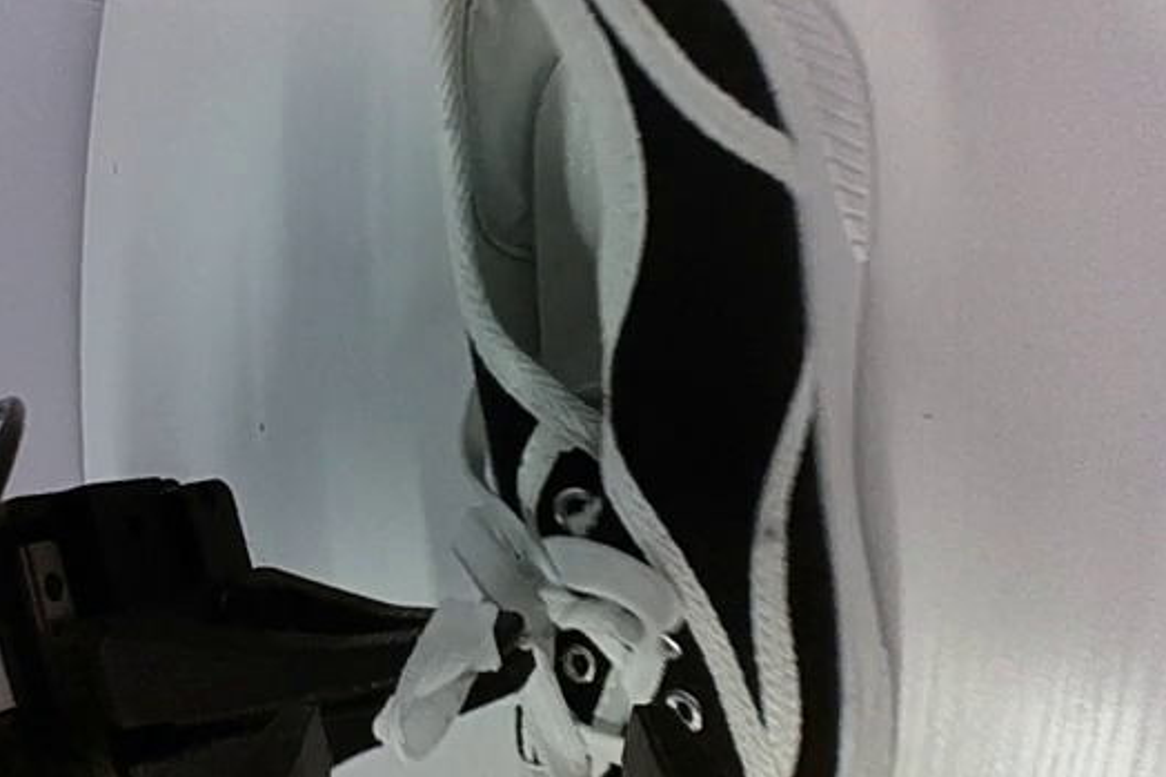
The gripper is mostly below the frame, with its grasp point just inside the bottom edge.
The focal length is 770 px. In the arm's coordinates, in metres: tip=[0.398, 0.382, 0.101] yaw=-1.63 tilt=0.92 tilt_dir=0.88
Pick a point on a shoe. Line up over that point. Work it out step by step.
Shoe: pixel (661, 116)
Spot straight below the gripper: (667, 652)
Offset right in the picture ≈ 0.010 m
Offset up in the picture ≈ 0.088 m
Picture right, in the arm's axes = (cos(yaw), sin(yaw)) = (cos(-1.63), sin(-1.63)) = (-0.059, -0.998)
Picture up, in the arm's axes = (-sin(yaw), cos(yaw)) = (0.998, -0.059)
Move = offset right × picture right + offset up × picture up = 0.010 × (-0.059, -0.998) + 0.088 × (0.998, -0.059) = (0.087, -0.015) m
Goal = tip + move = (0.398, 0.382) + (0.087, -0.015) = (0.485, 0.367) m
Distance to move = √(0.087² + (-0.015)²) = 0.088 m
Already lined up (within 0.02 m)? 0.088 ≥ 0.02, so no
